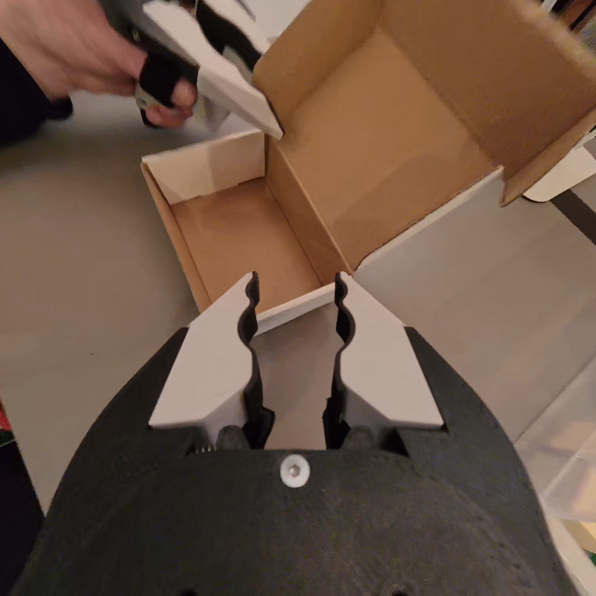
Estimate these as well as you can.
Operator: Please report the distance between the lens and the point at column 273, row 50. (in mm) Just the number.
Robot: 168
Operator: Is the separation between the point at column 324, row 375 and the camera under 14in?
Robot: yes
